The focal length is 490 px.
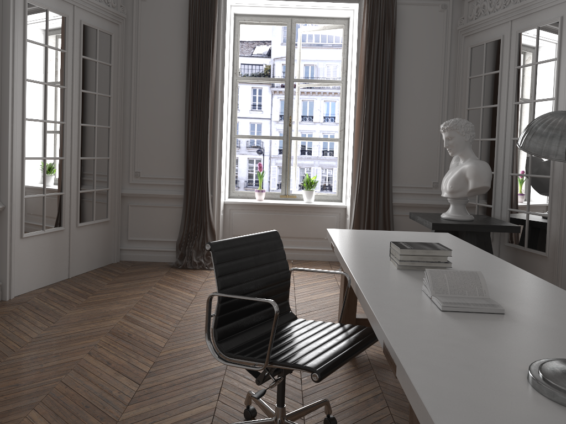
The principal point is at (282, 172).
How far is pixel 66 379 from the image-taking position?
271 cm

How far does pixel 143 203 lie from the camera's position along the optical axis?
18.3 ft

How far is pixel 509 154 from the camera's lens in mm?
4610

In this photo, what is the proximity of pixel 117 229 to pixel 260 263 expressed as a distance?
3710 mm

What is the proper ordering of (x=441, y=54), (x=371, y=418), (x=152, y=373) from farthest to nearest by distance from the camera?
(x=441, y=54) > (x=152, y=373) > (x=371, y=418)

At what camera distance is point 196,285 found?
15.4 feet

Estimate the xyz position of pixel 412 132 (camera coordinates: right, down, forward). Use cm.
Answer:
(147, -46, 554)

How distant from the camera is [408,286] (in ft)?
6.83

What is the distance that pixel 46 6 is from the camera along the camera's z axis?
430cm

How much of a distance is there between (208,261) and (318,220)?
143 cm

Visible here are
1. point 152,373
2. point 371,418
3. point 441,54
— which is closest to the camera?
point 371,418

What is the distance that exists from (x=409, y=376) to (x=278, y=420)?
1.05m

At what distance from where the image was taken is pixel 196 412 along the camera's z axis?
7.94 ft

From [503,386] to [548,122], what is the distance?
0.70 meters

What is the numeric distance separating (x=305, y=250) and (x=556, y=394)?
4851mm

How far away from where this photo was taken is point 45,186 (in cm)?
439

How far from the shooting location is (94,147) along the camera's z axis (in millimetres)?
5042

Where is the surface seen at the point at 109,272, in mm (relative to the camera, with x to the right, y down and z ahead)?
(-1787, 1033, 5039)

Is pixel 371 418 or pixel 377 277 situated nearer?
pixel 377 277

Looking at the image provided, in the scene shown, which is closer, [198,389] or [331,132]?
[198,389]

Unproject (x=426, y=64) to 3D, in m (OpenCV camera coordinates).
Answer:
(1.62, -1.22, 5.51)

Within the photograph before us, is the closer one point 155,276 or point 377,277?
point 377,277

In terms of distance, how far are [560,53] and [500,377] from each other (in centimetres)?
368
